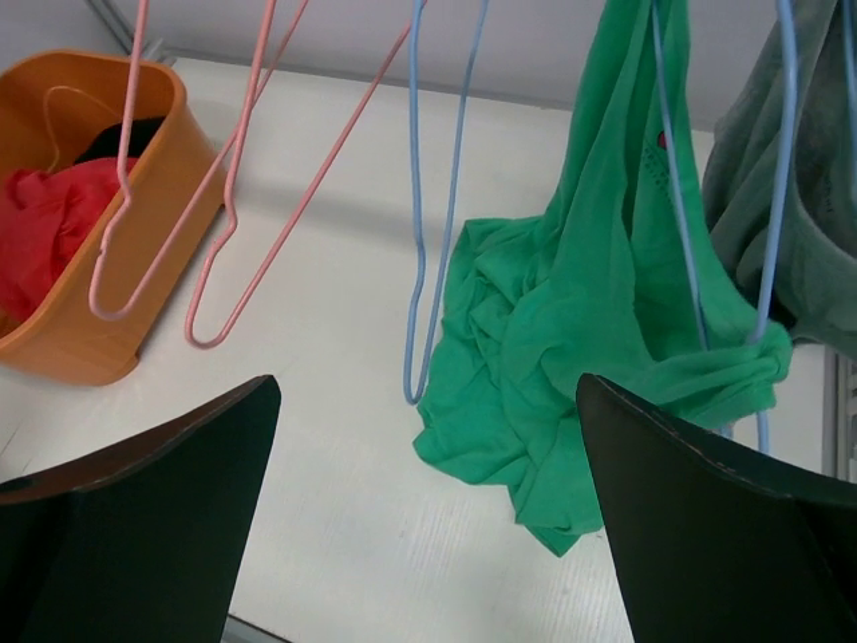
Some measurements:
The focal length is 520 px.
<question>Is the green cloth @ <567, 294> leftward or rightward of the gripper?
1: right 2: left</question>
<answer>1</answer>
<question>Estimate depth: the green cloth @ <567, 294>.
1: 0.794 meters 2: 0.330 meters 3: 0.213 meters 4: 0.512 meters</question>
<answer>4</answer>
